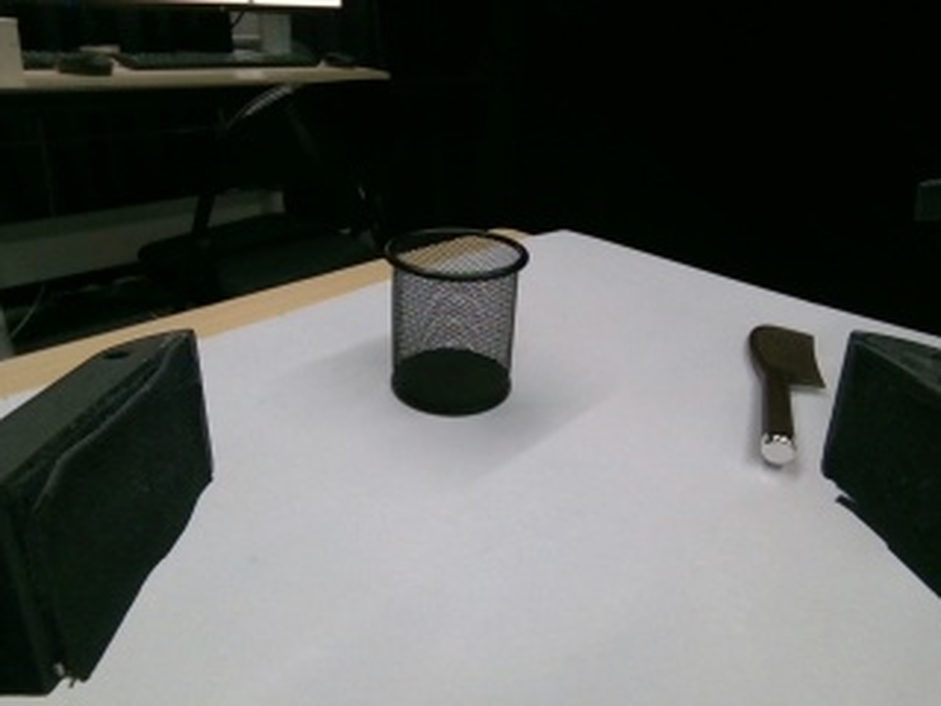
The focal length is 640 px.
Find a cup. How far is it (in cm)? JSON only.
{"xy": [466, 369], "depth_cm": 40.1}
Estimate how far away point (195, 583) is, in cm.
28.4
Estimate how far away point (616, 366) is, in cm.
48.5
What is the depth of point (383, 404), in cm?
42.3
